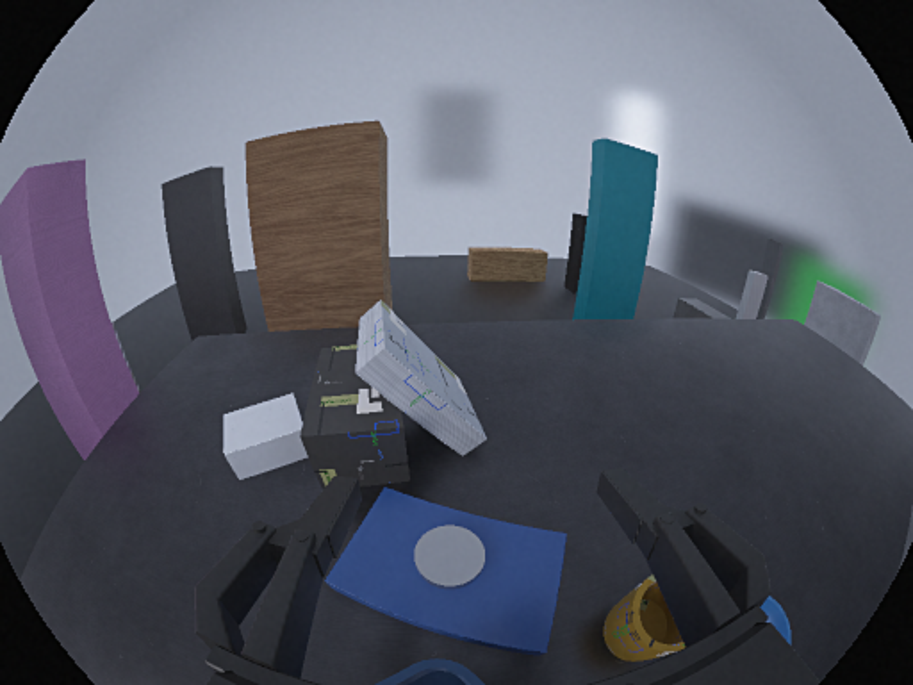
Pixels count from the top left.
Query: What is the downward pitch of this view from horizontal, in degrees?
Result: 28
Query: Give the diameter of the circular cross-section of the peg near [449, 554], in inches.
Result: 1.7
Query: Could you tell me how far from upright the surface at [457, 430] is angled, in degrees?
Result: 0
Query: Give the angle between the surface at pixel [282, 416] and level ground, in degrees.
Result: 0
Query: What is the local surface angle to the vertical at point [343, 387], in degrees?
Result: 90
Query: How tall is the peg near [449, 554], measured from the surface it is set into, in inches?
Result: 0.3
